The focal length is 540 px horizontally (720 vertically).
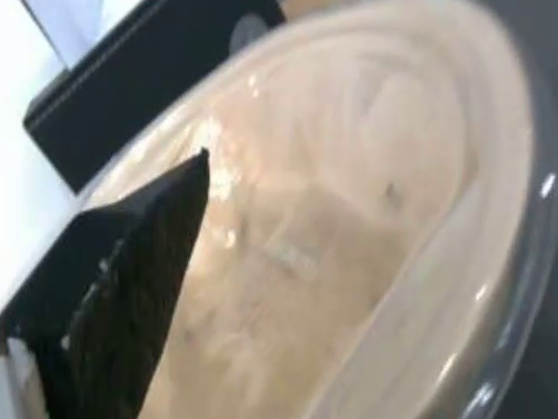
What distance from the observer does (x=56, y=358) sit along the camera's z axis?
0.275 ft

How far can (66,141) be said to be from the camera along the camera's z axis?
42.6 centimetres

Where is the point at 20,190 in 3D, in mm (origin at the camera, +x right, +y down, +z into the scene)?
(-244, -15, 573)

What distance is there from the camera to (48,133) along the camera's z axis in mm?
421

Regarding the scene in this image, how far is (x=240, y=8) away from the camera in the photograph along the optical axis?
45.4 cm

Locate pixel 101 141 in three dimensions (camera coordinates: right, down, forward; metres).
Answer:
(-0.129, -0.039, 0.434)

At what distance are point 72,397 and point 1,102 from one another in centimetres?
53.4

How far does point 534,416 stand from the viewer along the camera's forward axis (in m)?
0.13

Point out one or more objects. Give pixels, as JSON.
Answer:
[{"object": "bowl", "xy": [341, 251]}]

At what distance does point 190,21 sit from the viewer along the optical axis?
44.3cm

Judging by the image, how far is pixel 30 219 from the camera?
1.898 feet

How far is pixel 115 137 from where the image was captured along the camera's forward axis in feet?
1.43

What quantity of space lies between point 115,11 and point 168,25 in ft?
0.20

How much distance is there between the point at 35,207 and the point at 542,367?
1.761 feet
